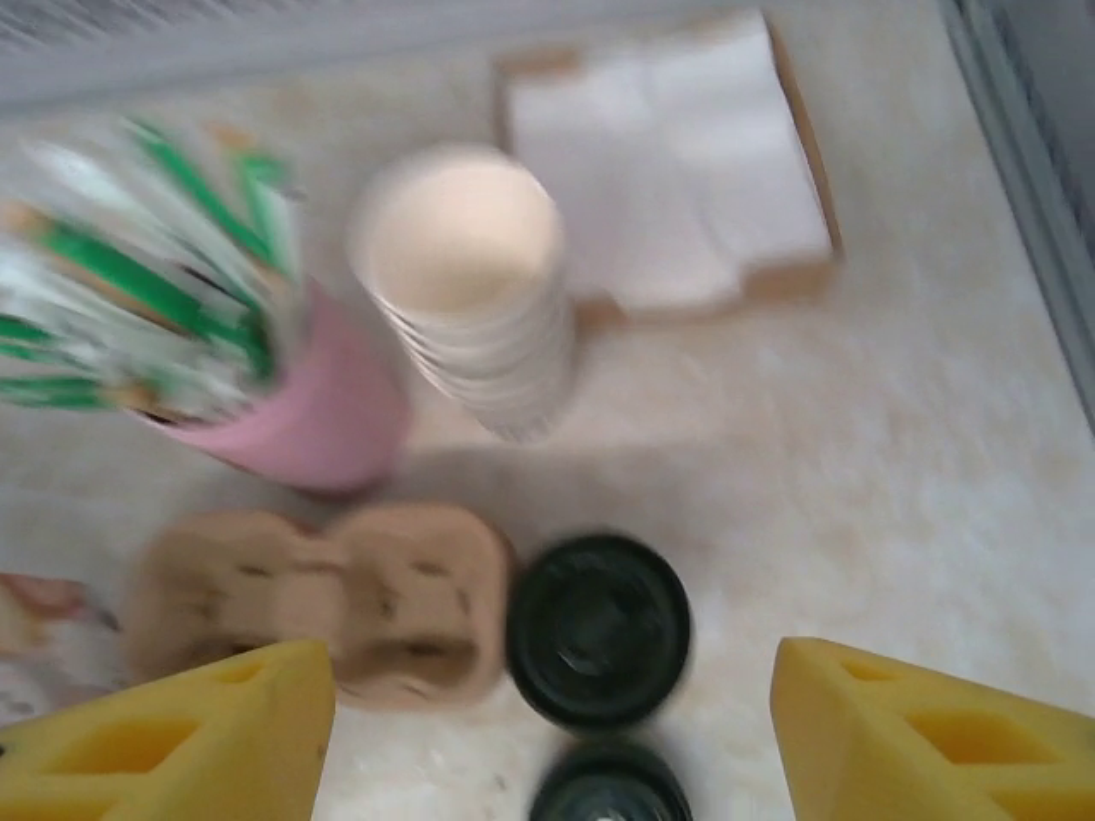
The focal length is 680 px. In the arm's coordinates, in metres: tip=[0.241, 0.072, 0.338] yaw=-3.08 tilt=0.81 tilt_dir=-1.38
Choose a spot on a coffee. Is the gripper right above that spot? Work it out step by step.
Coffee: at (599, 631)
Going straight down, the gripper lands at: (610, 665)
Offset right in the image: about -0.004 m
Offset up in the image: about 0.014 m
Image right, in the arm's axes = (cos(yaw), sin(yaw)) = (cos(-3.08), sin(-3.08)) = (-0.998, -0.062)
Image up, in the arm's axes = (-sin(yaw), cos(yaw)) = (0.062, -0.998)
Move = offset right * image right + offset up * image up = -0.004 * (-0.998, -0.062) + 0.014 * (0.062, -0.998) = (0.005, -0.014) m
Goal = tip + move = (0.241, 0.072) + (0.005, -0.014) = (0.246, 0.058) m
Distance to move = sqrt(0.005^2 + (-0.014)^2) = 0.015 m
Lined up (within 0.02 m)? 0.015 < 0.02, so yes
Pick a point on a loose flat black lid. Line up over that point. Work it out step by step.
Loose flat black lid: at (611, 792)
Going straight down, the gripper lands at: (610, 665)
Offset right in the image: about -0.005 m
Offset up in the image: about -0.062 m
Image right, in the arm's axes = (cos(yaw), sin(yaw)) = (cos(-3.08), sin(-3.08)) = (-0.998, -0.062)
Image up, in the arm's axes = (-sin(yaw), cos(yaw)) = (0.062, -0.998)
Move = offset right * image right + offset up * image up = -0.005 * (-0.998, -0.062) + (-0.062) * (0.062, -0.998) = (0.001, 0.062) m
Goal = tip + move = (0.241, 0.072) + (0.001, 0.062) = (0.242, 0.134) m
Distance to move = sqrt(0.001^2 + 0.062^2) = 0.062 m
Lined up already (within 0.02 m)? 0.062 >= 0.02, so no
